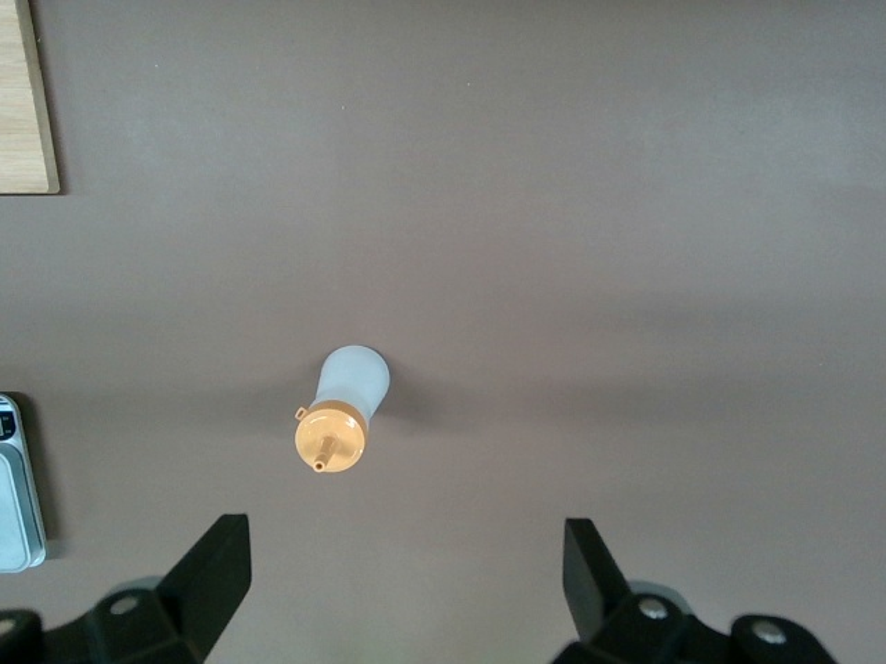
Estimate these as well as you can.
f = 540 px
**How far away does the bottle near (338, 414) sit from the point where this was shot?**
402 millimetres

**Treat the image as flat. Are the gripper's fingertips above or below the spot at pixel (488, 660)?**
above

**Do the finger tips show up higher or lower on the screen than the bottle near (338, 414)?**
lower

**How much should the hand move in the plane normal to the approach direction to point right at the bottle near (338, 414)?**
left: 68 millimetres and down: 28 millimetres

